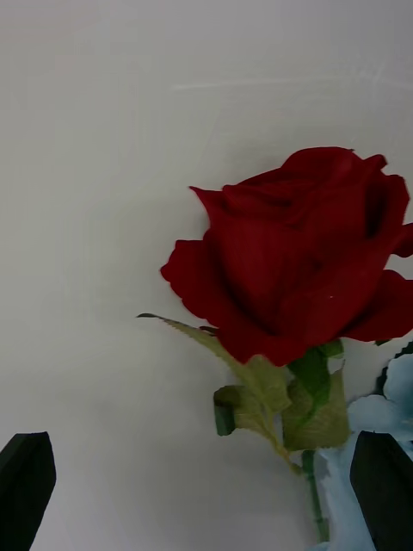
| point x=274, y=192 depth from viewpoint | 10.5 cm. |
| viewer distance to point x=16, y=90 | 14.5 cm. |
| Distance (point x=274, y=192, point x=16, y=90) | 12.3 cm. |
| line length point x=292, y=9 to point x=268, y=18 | 1.0 cm. |
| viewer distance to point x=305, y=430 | 13.9 cm. |
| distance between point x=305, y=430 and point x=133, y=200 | 12.4 cm. |
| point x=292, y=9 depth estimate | 13.5 cm. |
